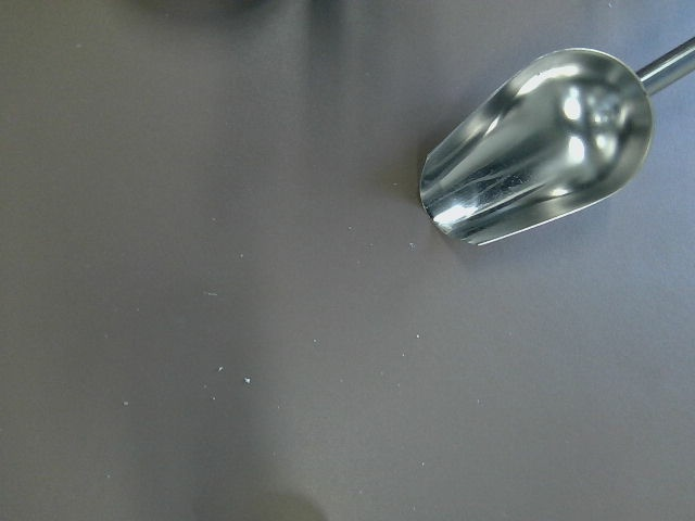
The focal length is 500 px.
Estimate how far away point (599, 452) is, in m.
0.348
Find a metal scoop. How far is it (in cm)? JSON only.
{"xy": [560, 136], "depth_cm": 32.1}
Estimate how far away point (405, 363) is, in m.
0.340
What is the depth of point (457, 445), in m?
0.341
